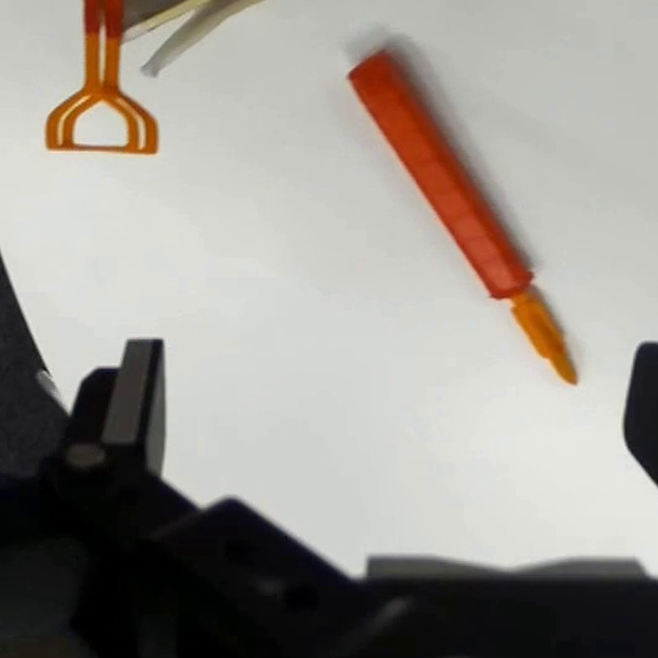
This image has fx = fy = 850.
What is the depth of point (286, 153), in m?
0.430
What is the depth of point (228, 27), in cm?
41.1
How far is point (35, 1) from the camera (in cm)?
43.5
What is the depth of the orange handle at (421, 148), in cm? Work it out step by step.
True size ≈ 13.4 cm
Endpoints: (365, 61), (516, 294)
Size in the image = sqrt((516 - 365)^2 + (294 - 61)^2) = 278 px
Distance = focal length * true size / size in the image = 850 * 13.4 / 278 = 41.0 cm
